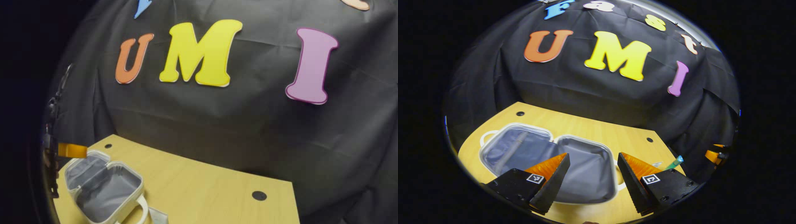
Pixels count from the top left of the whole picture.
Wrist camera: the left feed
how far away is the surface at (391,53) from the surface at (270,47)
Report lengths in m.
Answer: My estimate is 0.534 metres.
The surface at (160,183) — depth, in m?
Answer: The camera is 0.610 metres from the surface at (160,183).
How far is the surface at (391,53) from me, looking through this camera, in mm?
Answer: The surface at (391,53) sits about 454 millimetres away.
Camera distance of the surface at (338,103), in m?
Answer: Close to 0.563 metres.
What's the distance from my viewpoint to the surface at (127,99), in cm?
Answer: Depth: 88.4 centimetres.
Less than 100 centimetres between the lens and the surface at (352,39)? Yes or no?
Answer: Yes
